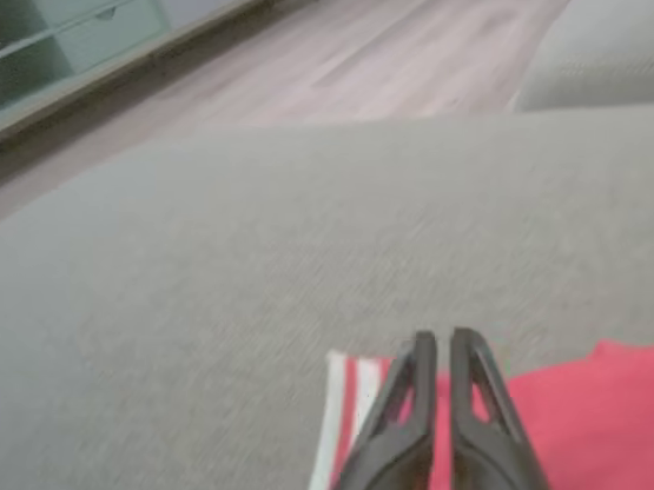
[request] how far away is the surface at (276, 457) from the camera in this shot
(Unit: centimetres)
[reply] About 20.1 cm.
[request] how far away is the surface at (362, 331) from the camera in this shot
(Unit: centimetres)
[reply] About 23.6 cm.
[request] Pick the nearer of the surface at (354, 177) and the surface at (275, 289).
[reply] The surface at (275, 289).
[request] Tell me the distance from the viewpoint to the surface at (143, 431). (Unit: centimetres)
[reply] About 24.0 cm.
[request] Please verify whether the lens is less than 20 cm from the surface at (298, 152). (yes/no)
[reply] No.
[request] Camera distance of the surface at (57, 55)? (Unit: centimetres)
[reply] About 231.3 cm.
